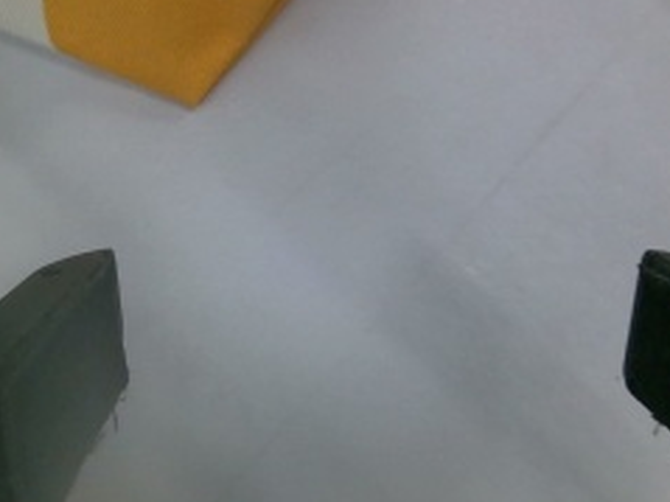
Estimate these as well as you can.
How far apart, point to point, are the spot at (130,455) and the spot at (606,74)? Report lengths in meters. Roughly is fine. about 0.16 meters
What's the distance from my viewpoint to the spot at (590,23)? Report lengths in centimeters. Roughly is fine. about 16 centimeters
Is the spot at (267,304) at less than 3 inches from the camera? no
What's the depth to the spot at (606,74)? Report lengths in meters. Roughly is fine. about 0.16 meters
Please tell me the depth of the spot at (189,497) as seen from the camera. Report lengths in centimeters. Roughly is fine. about 16 centimeters
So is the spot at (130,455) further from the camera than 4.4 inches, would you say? yes
